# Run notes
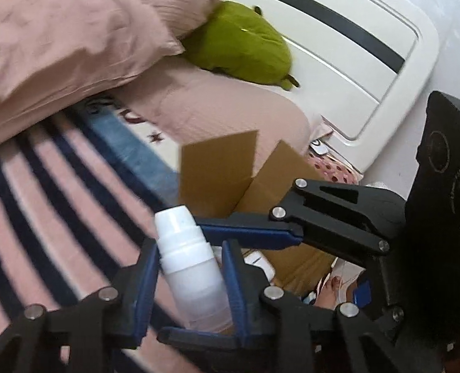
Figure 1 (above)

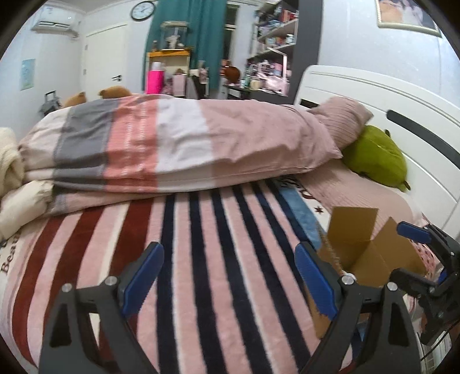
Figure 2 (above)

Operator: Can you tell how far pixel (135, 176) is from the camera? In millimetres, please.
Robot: 433mm
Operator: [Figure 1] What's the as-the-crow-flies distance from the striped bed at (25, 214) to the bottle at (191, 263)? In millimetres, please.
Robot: 313mm
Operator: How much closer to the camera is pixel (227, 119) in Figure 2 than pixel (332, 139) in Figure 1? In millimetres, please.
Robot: 186mm
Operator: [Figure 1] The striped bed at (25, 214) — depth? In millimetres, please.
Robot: 272mm
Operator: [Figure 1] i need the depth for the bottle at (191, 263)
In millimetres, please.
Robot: 108mm
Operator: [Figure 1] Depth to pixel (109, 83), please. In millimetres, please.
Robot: 438mm
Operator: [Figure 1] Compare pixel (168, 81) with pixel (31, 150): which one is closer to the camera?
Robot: Pixel (31, 150)
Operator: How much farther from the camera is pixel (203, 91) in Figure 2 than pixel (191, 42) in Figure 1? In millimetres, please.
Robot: 1227mm
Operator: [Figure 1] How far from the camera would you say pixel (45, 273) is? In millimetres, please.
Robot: 237mm
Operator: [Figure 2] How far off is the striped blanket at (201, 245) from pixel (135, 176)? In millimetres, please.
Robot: 255mm
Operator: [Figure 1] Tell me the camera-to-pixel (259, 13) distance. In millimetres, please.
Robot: 686mm
